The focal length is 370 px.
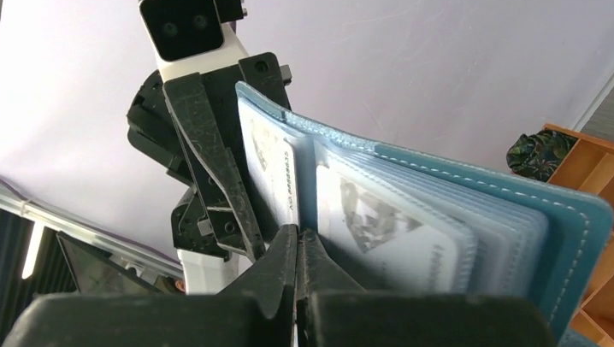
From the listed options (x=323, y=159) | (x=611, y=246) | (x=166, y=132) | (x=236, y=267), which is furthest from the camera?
(x=611, y=246)

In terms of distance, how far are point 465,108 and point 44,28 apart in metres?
0.731

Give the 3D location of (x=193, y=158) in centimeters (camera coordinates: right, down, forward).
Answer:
(-6.5, -0.8, 21.2)

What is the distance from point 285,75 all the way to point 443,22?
0.482 m

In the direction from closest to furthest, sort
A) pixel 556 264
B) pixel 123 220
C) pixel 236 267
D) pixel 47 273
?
pixel 556 264
pixel 236 267
pixel 123 220
pixel 47 273

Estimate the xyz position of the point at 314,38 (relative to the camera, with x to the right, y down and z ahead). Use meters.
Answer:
(0.012, -0.223, 0.624)

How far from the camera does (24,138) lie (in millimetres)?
687

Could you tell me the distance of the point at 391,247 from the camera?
0.337 ft

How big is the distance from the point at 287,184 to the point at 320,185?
19 mm

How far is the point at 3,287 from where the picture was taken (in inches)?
122.70

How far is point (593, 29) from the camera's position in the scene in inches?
24.05

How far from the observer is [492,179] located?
3.45 inches

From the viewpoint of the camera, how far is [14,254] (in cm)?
307.4

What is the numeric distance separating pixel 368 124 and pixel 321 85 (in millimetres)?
107

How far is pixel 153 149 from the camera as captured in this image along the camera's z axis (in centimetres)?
31.0

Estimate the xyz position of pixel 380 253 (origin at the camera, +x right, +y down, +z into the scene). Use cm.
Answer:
(2.2, 2.3, 10.7)

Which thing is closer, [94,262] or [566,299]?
[566,299]

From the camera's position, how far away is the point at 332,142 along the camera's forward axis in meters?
0.115

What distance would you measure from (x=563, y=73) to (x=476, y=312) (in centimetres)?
75.6

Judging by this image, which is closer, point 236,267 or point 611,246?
point 236,267

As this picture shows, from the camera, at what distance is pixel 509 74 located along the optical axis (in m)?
0.636

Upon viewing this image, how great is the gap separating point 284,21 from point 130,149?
1.189 ft

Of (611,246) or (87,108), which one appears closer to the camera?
(611,246)
